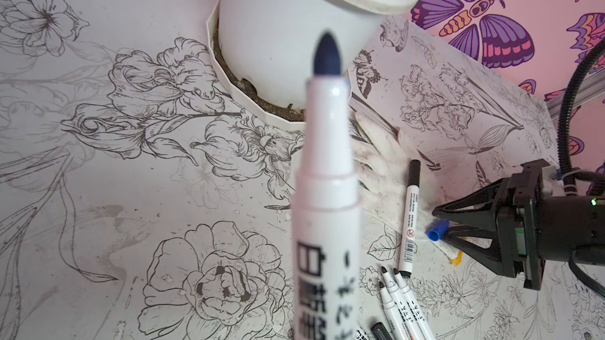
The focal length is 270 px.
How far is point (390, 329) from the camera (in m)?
0.27
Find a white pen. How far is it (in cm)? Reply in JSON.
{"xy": [325, 200], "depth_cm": 4.7}
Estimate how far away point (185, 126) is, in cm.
24.0
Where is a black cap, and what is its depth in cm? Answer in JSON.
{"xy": [384, 338], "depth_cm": 25.6}
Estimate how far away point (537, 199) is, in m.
0.25
